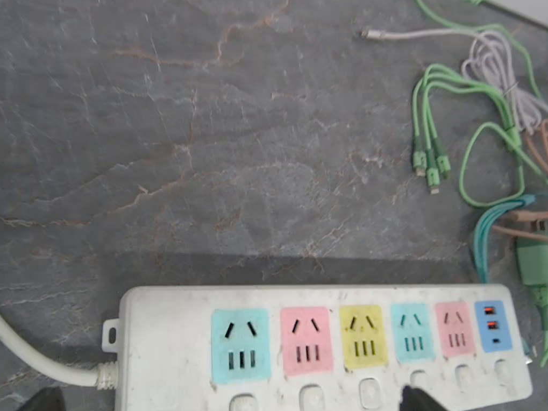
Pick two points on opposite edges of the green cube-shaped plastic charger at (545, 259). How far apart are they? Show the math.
Actual size ≈ 3.8 cm
Opposite edges: (542, 286), (547, 243)
Apparent size = √((547 - 542)² + (286 - 243)²) = 43 px
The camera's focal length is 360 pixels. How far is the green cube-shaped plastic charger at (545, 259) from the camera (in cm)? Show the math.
Depth = focal length · actual size / apparent size = 360 · 3.8 / 43 = 31.8 cm
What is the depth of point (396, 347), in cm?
23.4
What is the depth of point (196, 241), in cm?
23.2
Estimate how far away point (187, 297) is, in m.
0.19
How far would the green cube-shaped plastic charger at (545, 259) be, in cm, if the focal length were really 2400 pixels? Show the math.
Depth = focal length · actual size / apparent size = 2400 · 3.8 / 43 = 212.1 cm
